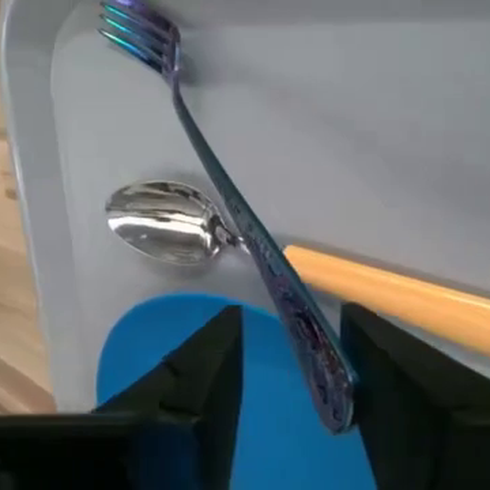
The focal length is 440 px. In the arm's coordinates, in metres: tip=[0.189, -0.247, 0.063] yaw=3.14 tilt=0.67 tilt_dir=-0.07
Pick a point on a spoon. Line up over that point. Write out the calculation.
Spoon: at (328, 279)
Going straight down, the gripper lands at: (403, 247)
Error right in the image ≈ -0.023 m
Error up in the image ≈ -0.015 m
Image right, in the arm's axes = (cos(yaw), sin(yaw)) = (cos(3.14), sin(3.14)) = (-1.000, 0.002)
Image up, in the arm's axes = (-sin(yaw), cos(yaw)) = (-0.002, -1.000)
Move = error right × image right + error up × image up = -0.023 × (-1.000, 0.002) + (-0.015) × (-0.002, -1.000) = (0.023, 0.015) m
Target = tip + move = (0.189, -0.247) + (0.023, 0.015) = (0.212, -0.232) m
Distance to move = √(0.023² + 0.015²) = 0.027 m
Lined up to begin with (within 0.02 m)? 0.027 ≥ 0.02, so no
